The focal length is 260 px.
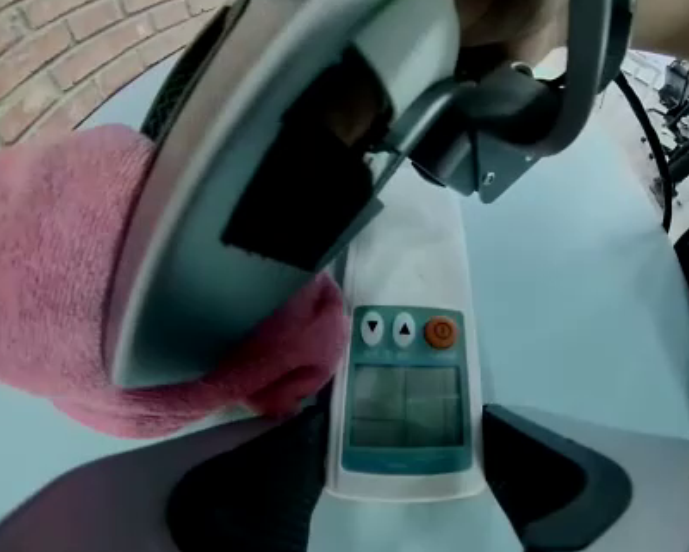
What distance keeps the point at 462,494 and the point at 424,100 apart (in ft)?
0.34

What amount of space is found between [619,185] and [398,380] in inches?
10.62

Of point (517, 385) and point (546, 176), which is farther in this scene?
point (546, 176)

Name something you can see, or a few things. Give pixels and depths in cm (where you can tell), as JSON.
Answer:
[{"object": "cloth", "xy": [11, 278]}, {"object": "white remote control", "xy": [402, 364], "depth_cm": 6.9}]

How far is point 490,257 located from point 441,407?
94mm

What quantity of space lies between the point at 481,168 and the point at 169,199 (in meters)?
0.10

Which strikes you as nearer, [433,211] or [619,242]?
[433,211]

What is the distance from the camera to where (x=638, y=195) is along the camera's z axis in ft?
0.46

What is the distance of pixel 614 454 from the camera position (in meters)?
0.07

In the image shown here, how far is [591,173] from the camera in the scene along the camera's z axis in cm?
15.6

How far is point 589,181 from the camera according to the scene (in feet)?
0.49

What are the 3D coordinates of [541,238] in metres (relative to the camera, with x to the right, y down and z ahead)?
(0.118, -0.024, 0.128)

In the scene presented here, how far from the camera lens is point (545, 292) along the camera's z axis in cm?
11.1

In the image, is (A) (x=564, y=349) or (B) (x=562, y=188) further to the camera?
(B) (x=562, y=188)

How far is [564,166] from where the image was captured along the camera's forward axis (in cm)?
16.0

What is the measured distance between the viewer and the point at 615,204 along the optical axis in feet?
0.45

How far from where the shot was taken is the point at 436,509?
76mm

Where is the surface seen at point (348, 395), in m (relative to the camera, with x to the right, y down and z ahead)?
(0.000, 0.033, 0.069)
